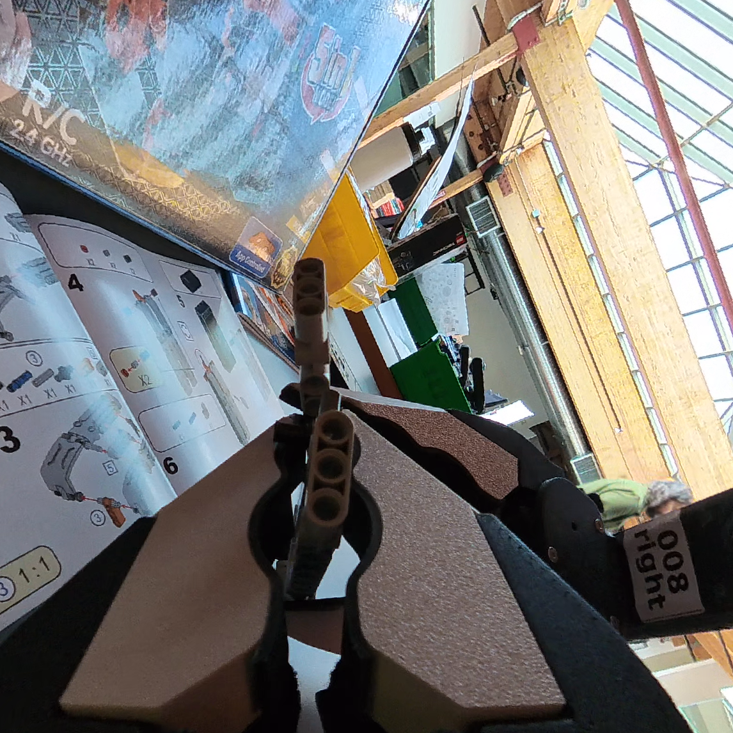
<question>Give me the depth of the tan beam @ <327, 487>. I need it in centimeters. Leave out the unit.</question>
<answer>9.4</answer>
<question>Is the spot at pixel <329, 281> farther from the camera than the spot at pixel <704, 517>, or is it the other way around?</question>
<answer>spot at pixel <329, 281></answer>
<question>camera to the spot at pixel <35, 57> distance pls
I need it in centimeters. Leave out the unit.</question>
<answer>15.7</answer>
<question>Depth estimate for the spot at pixel <286, 116>, please. I need it in centimeters. Leave out the unit.</question>
<answer>28.5</answer>
